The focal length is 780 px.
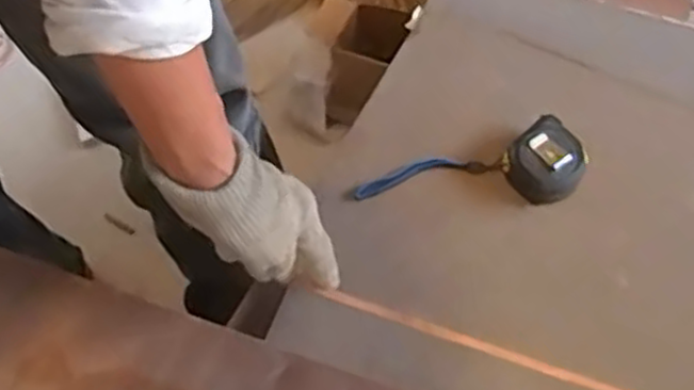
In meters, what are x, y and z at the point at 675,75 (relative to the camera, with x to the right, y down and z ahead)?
(0.313, -0.114, 0.722)

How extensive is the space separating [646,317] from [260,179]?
0.312 meters

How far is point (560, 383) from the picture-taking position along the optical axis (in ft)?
1.864

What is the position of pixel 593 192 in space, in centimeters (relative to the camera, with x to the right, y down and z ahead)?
(21.3, -0.3, 66.2)

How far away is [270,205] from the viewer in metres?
0.518

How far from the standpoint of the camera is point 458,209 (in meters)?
0.661

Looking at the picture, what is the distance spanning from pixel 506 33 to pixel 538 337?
314 millimetres

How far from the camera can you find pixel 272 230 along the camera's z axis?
1.712 ft

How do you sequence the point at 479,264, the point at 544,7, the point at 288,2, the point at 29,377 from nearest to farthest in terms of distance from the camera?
the point at 29,377, the point at 479,264, the point at 544,7, the point at 288,2

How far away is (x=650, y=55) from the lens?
74.0cm

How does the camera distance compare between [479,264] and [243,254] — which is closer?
[243,254]

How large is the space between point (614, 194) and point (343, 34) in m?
0.535

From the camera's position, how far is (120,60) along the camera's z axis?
1.421 feet

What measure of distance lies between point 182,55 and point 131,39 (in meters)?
0.033

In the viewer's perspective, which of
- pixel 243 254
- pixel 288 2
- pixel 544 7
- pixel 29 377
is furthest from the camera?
pixel 288 2

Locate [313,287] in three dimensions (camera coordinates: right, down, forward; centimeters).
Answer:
(-2.4, 7.1, 61.7)

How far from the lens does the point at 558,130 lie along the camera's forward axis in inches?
25.65

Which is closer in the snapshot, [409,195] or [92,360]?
[92,360]

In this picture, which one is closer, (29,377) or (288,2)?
(29,377)

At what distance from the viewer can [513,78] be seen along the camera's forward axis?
2.408 feet

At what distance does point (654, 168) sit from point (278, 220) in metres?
0.351

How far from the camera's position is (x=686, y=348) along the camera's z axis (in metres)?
0.579

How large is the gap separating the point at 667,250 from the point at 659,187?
0.207 ft
